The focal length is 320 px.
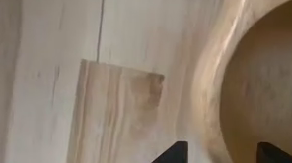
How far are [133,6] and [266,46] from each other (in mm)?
69

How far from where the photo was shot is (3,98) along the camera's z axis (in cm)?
17.7

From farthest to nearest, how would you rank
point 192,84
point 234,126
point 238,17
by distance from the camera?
point 192,84 → point 234,126 → point 238,17

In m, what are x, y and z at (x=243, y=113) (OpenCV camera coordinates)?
(0.045, 0.015, 0.144)

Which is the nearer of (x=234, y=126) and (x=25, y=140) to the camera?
(x=234, y=126)

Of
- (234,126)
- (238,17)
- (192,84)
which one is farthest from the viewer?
(192,84)

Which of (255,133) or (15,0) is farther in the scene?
(15,0)

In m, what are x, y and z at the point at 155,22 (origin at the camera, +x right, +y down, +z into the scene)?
(0.005, -0.030, 0.165)

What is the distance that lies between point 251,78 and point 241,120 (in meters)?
0.020

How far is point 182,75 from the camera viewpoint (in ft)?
0.545

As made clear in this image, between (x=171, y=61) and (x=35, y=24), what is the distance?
70mm

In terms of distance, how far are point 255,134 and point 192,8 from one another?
70 mm

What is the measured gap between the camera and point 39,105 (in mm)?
175

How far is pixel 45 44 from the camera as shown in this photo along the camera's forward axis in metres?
0.172

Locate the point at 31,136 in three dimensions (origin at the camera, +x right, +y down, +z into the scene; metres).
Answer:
(-0.059, 0.030, 0.177)

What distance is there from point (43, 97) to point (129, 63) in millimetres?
48

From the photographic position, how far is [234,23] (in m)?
0.094

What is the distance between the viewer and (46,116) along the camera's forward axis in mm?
175

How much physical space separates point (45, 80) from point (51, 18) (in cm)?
3.1

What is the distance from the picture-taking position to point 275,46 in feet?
0.462

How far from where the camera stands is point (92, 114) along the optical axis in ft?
0.567

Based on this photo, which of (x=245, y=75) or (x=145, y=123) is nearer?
(x=245, y=75)

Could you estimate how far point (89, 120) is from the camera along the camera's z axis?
0.173m
